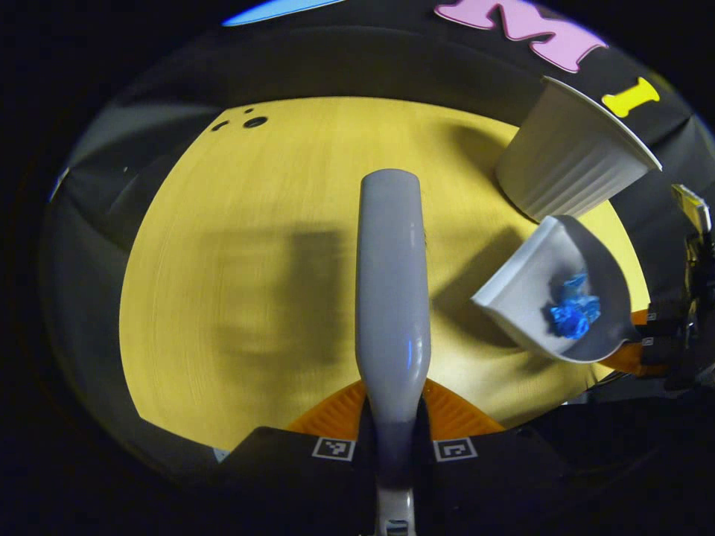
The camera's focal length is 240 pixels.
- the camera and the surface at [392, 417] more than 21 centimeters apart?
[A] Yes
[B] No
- B
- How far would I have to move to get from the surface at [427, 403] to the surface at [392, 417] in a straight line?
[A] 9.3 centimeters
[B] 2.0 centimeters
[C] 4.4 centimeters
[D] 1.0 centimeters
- B
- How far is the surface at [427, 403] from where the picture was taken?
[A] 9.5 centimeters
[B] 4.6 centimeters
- A
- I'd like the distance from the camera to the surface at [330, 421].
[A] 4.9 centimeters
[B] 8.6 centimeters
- B
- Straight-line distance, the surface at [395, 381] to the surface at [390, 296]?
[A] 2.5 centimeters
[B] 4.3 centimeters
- B
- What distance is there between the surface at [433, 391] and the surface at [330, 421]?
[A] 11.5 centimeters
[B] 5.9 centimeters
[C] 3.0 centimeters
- B
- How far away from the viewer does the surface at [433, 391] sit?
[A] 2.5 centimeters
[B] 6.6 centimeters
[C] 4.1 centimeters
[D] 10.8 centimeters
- D
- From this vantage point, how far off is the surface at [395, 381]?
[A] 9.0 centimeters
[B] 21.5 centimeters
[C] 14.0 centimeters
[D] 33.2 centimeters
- A
